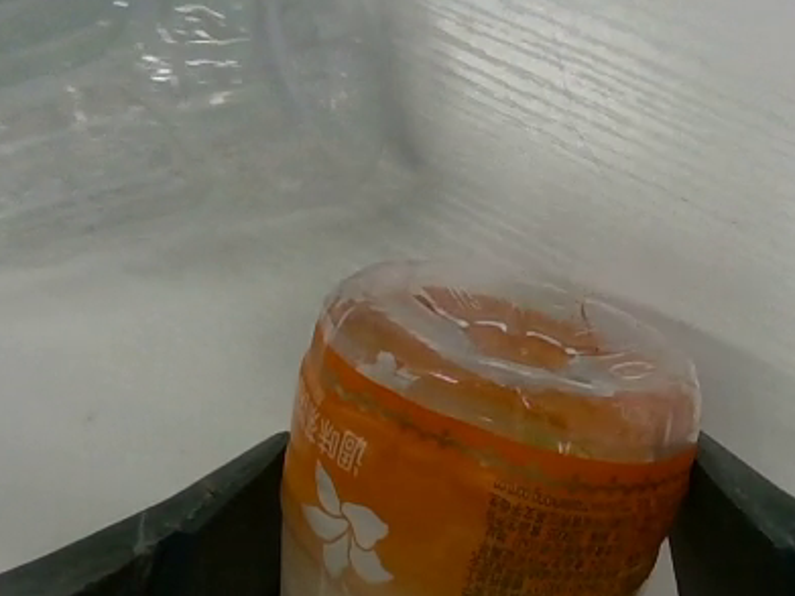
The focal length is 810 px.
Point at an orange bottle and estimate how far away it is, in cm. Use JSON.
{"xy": [470, 540], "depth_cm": 10.5}
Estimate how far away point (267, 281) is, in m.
0.204
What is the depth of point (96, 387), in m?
0.221
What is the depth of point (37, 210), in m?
0.214
